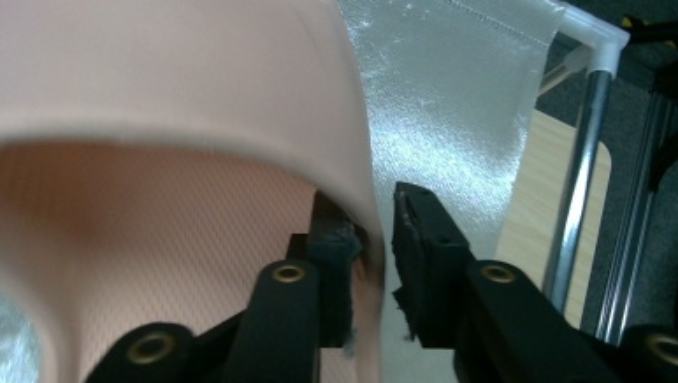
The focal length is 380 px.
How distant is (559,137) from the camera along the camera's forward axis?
15.26 inches

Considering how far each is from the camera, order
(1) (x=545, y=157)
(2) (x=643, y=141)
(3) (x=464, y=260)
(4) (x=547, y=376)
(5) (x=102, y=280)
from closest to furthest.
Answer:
(4) (x=547, y=376) → (3) (x=464, y=260) → (5) (x=102, y=280) → (1) (x=545, y=157) → (2) (x=643, y=141)

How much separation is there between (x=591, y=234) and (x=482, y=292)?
389 mm

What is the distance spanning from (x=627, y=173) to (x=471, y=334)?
1.266 meters

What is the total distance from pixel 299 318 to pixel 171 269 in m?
0.096

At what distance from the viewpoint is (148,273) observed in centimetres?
13.8

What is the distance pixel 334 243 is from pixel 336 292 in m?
0.010

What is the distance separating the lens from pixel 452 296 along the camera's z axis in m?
0.077

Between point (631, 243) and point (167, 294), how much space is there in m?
1.222

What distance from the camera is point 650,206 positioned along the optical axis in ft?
3.383

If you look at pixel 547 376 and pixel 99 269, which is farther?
pixel 99 269

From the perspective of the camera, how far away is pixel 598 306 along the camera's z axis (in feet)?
3.233

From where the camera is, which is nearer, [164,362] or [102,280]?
[164,362]

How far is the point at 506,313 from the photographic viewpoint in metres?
0.061

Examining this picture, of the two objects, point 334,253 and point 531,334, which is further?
point 334,253

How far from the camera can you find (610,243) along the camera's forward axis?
101.7 cm

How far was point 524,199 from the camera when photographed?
1.203 feet

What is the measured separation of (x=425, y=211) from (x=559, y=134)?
0.367m

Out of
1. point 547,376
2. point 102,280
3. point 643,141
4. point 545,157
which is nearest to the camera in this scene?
point 547,376

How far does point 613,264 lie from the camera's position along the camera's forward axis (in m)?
1.001

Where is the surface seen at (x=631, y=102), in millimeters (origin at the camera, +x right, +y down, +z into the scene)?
(849, -258, 1102)

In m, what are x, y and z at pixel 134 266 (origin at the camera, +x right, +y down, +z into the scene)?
(-0.075, 0.027, 0.138)

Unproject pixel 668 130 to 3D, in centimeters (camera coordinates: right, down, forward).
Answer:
(94.4, -17.4, 108.9)
